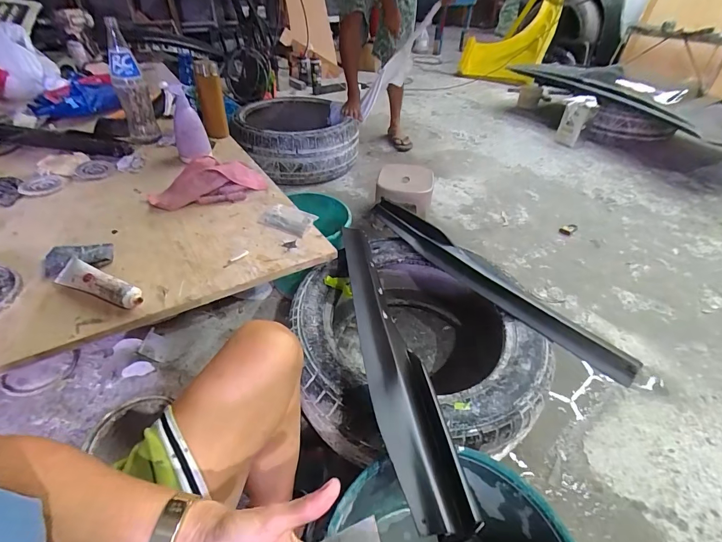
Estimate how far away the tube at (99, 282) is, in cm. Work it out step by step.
Opposite edges: (64, 267), (139, 304)
Physical size ≈ 14.2 cm
Size in the image = √((139 - 64)² + (304 - 267)²) = 84 px
Focal length ≈ 360 px
Distance from the camera = focal length × physical size / size in the image = 360 × 14.2 / 84 = 60.9 cm
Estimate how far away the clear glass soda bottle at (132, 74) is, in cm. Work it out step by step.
Opposite edges: (109, 16), (147, 144)
Physical size ≈ 36.9 cm
Size in the image = √((147 - 109)² + (144 - 16)²) = 134 px
Distance from the camera = focal length × physical size / size in the image = 360 × 36.9 / 134 = 99.1 cm
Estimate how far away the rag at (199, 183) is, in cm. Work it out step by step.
Opposite edges: (147, 198), (266, 181)
Physical size ≈ 28.4 cm
Size in the image = √((266 - 147)² + (198 - 181)²) = 120 px
Distance from the camera = focal length × physical size / size in the image = 360 × 28.4 / 120 = 85.2 cm
